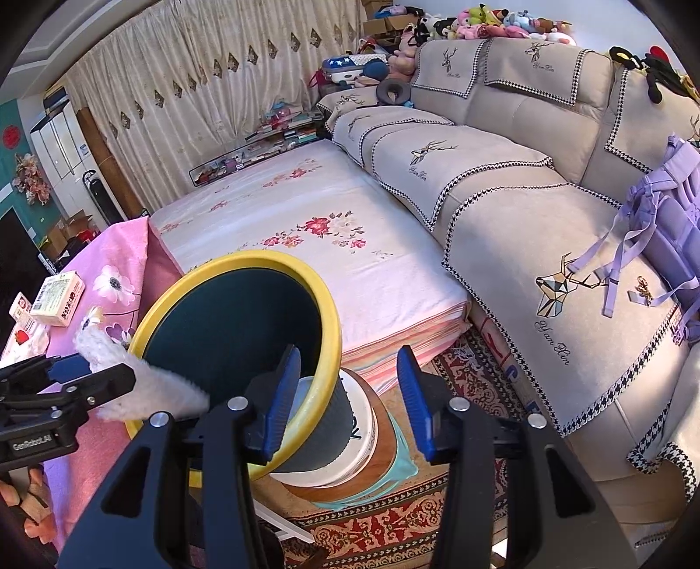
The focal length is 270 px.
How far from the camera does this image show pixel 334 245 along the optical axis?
1003 millimetres

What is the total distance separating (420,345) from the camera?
0.77 meters

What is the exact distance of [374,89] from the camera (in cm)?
151.6

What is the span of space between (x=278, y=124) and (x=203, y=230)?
1.30 metres

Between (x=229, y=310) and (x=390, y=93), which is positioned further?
(x=390, y=93)

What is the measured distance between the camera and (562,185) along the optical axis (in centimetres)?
62.2

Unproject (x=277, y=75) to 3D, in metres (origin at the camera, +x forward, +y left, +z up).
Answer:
(1.842, 0.640, 1.937)

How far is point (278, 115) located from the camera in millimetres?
2085

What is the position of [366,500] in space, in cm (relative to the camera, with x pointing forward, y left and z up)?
(50.2, -4.6, -51.8)

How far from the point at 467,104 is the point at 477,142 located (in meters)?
0.50

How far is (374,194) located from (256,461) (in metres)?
1.26

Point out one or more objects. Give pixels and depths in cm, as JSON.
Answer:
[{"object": "pale round stool", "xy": [363, 433], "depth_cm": 35.2}]

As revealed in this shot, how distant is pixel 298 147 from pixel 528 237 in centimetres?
202.1

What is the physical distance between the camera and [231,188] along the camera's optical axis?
1.72 metres

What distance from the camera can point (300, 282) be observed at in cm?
23.5

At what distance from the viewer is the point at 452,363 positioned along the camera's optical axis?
0.80 metres

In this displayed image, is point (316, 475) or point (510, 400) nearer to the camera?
point (316, 475)

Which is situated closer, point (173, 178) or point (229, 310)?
point (229, 310)
